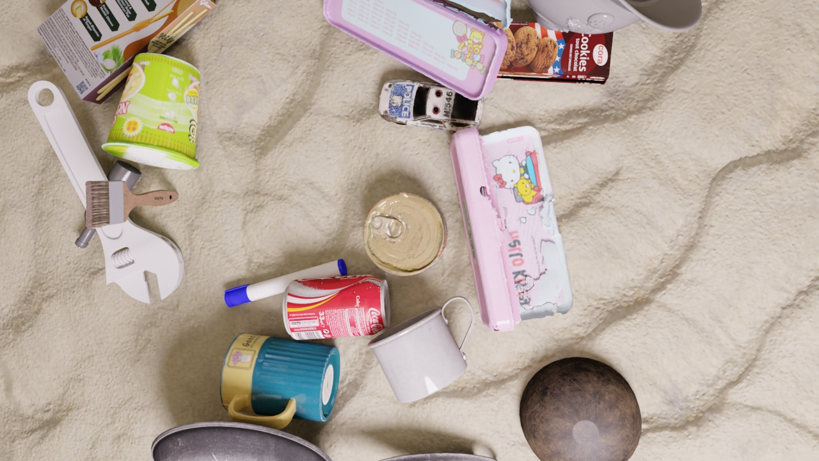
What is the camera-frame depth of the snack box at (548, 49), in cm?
60.5
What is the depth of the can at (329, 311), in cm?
62.1
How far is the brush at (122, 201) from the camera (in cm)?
62.1
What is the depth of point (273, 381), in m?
0.570
